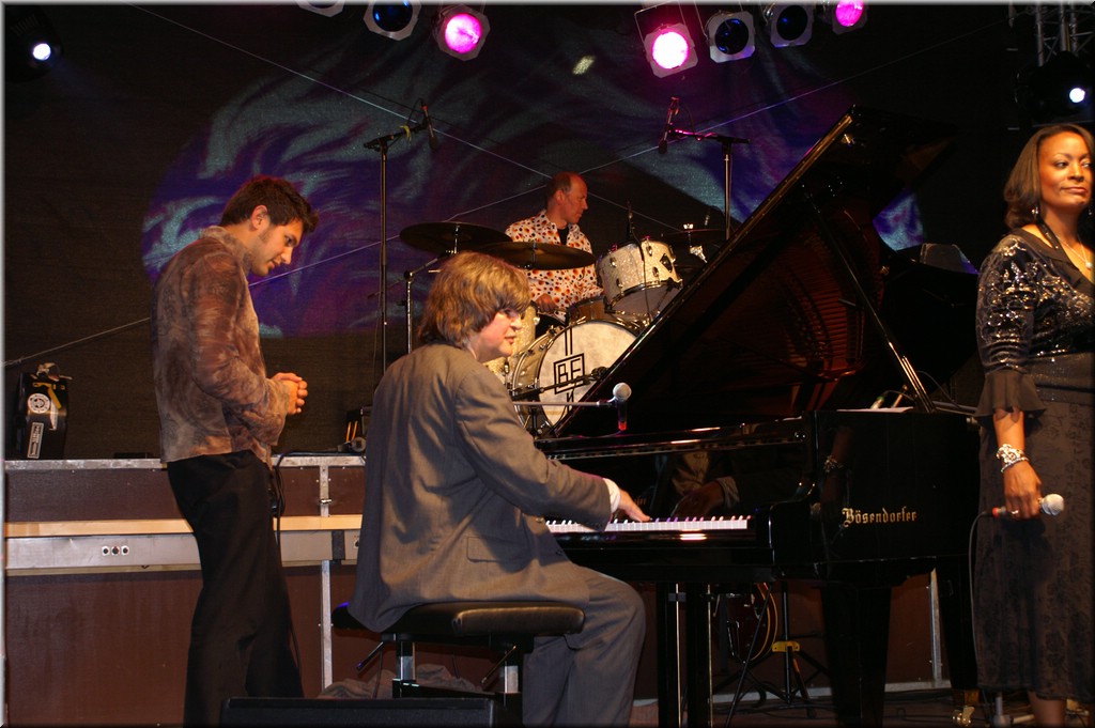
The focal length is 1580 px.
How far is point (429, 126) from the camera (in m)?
6.93
